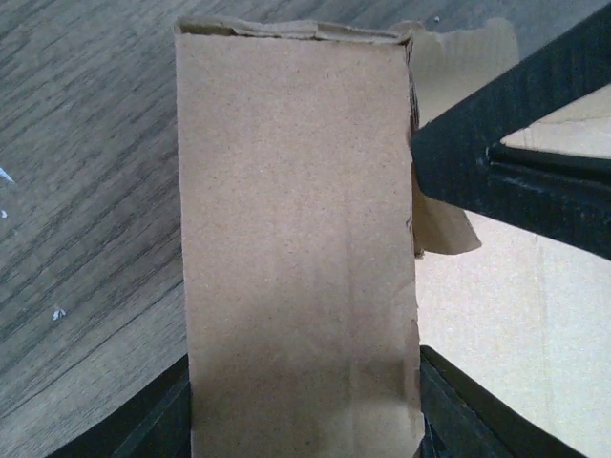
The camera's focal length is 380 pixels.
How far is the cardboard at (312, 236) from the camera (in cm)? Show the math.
Actual size ≈ 4.6 cm
Endpoints: (182, 241), (410, 234)
Size in the image = sqrt((410 - 182)^2 + (241 - 234)^2) = 228 px
Depth = focal length * actual size / size in the image = 380 * 4.6 / 228 = 7.7 cm
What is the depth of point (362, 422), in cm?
7.8
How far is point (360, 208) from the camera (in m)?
0.077
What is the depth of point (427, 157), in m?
0.079
